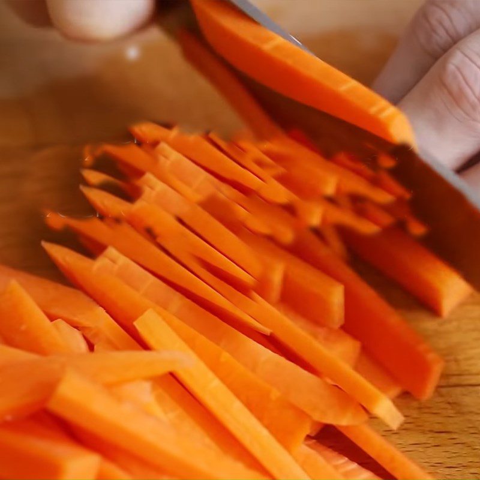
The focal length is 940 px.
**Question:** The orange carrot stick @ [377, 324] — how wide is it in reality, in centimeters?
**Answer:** The orange carrot stick @ [377, 324]: about 1.0cm.

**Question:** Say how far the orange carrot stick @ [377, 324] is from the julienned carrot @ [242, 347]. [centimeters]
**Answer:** Looks like 3.0cm.

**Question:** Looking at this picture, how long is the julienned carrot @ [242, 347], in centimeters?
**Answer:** Around 6.0cm, longest side.

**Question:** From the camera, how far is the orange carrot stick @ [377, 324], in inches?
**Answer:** It's about 7.7in away.

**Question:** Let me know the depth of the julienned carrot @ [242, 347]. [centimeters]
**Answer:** Around 18.5cm.

